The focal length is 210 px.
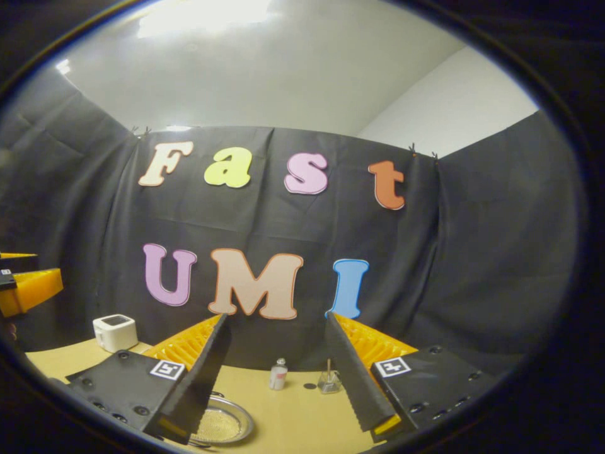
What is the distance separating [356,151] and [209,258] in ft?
3.032

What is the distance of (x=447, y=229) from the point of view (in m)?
0.801

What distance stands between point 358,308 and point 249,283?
469 millimetres

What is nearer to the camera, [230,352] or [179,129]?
[230,352]

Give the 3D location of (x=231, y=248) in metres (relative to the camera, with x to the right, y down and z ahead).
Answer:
(-0.280, 0.098, 0.761)

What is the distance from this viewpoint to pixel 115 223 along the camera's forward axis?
68.9 centimetres

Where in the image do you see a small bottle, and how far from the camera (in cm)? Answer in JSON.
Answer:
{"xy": [277, 375], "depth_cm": 53.1}

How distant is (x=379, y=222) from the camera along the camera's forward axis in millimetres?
858

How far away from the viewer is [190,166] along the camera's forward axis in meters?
0.819

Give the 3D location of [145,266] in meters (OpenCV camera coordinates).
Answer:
(-0.691, 0.197, 0.682)

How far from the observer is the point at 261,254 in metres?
0.770

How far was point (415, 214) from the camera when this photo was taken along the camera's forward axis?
0.881 m

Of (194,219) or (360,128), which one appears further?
(360,128)

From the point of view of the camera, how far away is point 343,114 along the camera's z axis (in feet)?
5.422

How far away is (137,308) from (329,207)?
40.70 inches

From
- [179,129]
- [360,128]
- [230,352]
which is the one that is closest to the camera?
[230,352]

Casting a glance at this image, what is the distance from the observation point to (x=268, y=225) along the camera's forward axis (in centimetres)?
80.0

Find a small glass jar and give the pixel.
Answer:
(328, 381)

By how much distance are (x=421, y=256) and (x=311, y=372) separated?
2.631 feet
